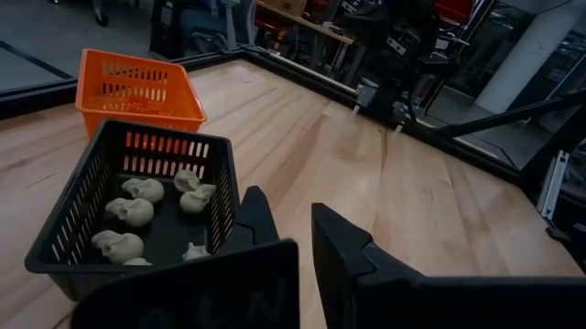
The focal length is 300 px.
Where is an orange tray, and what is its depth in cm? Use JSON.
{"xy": [135, 90], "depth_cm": 39.3}
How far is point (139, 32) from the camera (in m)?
3.347
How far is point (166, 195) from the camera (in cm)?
28.3
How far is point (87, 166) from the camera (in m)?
0.213
